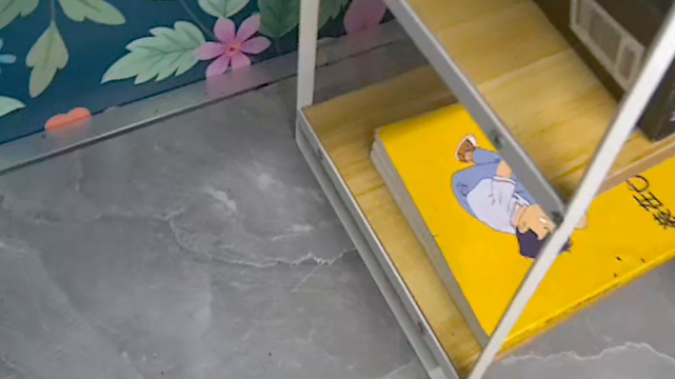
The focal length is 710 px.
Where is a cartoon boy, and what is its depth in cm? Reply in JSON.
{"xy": [490, 193], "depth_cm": 44.6}
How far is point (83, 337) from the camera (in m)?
0.41
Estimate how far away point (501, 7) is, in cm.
31.6
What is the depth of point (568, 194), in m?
0.26
